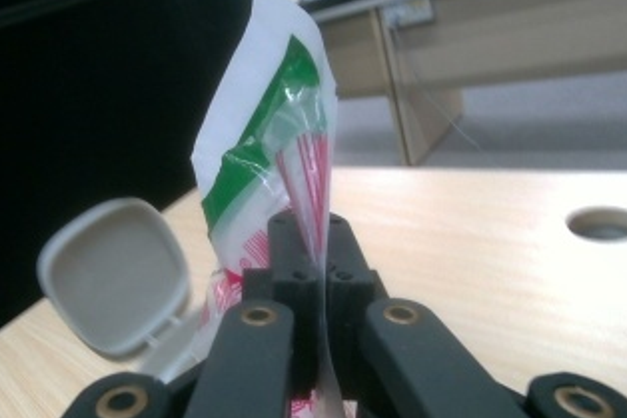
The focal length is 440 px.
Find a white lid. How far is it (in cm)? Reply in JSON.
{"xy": [112, 269], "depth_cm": 23.8}
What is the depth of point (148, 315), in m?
0.26
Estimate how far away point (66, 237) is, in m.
0.22
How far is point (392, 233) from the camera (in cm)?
43.8
